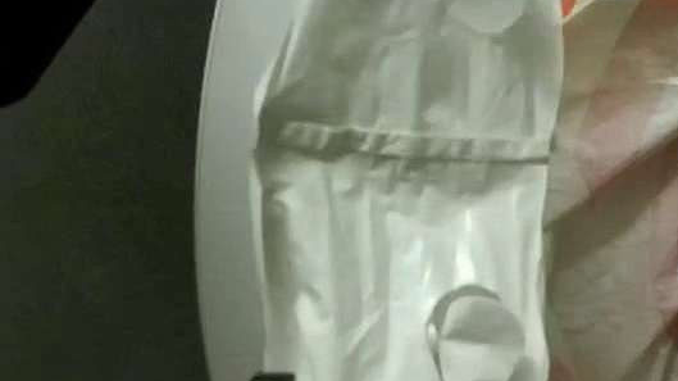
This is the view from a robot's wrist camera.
What's the distance between the spot at (x=656, y=331) and the spot at (x=53, y=109), in mm? Digits only.
Answer: 1608
How far is the spot at (x=14, y=286) from me, looking through this camera, in mm? Digits only.
Answer: 2002
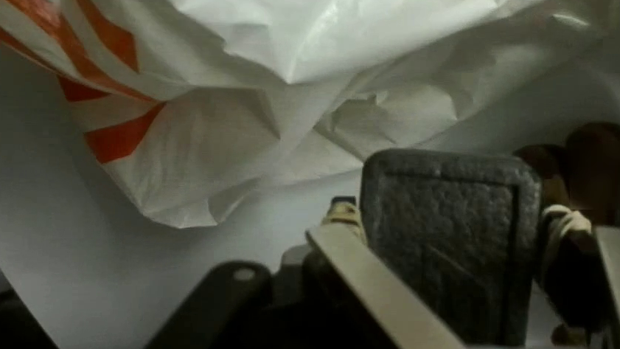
What's the distance between the spot at (x=426, y=336) and the eraser @ (x=439, y=194), in mm? Digits only.
Answer: 59
How far is the spot at (x=54, y=258) from me, looking through this camera, in mm? Digits only.
Answer: 602
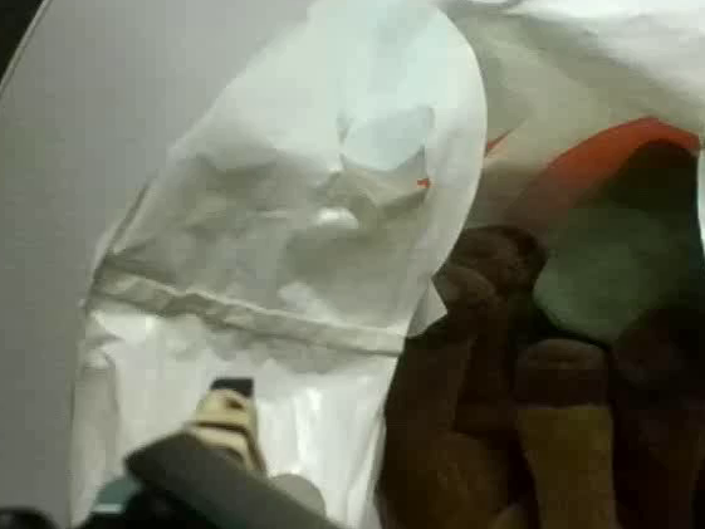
What's the distance between the spot at (x=89, y=184) and the spot at (x=652, y=187), in mm? Digits only.
Answer: 199
How far is the spot at (x=89, y=184) from me, looking through this camera, in mm? Digits only.
Answer: 343
